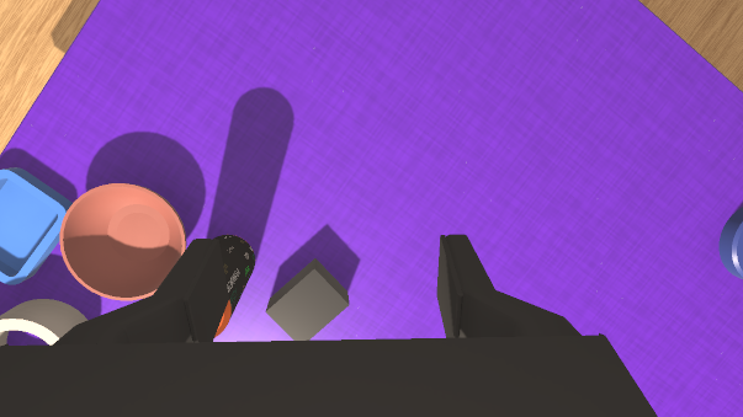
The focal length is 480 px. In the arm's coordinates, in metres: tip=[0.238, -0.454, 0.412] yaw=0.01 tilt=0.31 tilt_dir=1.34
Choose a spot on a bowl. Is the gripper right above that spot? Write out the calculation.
Bowl: pixel (121, 240)
Spot straight below the gripper: (327, 160)
Gap right in the image ≈ -0.203 m
Gap up in the image ≈ -0.074 m
Image right, in the arm's axes = (cos(yaw), sin(yaw)) = (cos(0.01), sin(0.01)) = (1.000, 0.010)
Image up, in the arm's axes = (-sin(yaw), cos(yaw)) = (-0.010, 1.000)
Move = gap right * image right + gap up * image up = -0.203 * (1.000, 0.010) + (-0.074) * (-0.010, 1.000) = (-0.202, -0.076) m
New position = tip + move = (0.238, -0.454) + (-0.202, -0.076) = (0.036, -0.530) m
Distance to move = sqrt((-0.202)^2 + (-0.076)^2) = 0.216 m
Lined up (within 0.02 m)? 0.216 >= 0.02, so no
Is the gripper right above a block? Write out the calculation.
Block: pixel (308, 301)
Spot straight below the gripper: (327, 160)
Gap right in the image ≈ -0.022 m
Gap up in the image ≈ -0.133 m
Image right, in the arm's axes = (cos(yaw), sin(yaw)) = (cos(0.01), sin(0.01)) = (1.000, 0.010)
Image up, in the arm's axes = (-sin(yaw), cos(yaw)) = (-0.010, 1.000)
Move = gap right * image right + gap up * image up = -0.022 * (1.000, 0.010) + (-0.133) * (-0.010, 1.000) = (-0.021, -0.133) m
New position = tip + move = (0.238, -0.454) + (-0.021, -0.133) = (0.217, -0.587) m
Distance to move = sqrt((-0.021)^2 + (-0.133)^2) = 0.135 m
Lined up (within 0.02 m)? 0.135 >= 0.02, so no
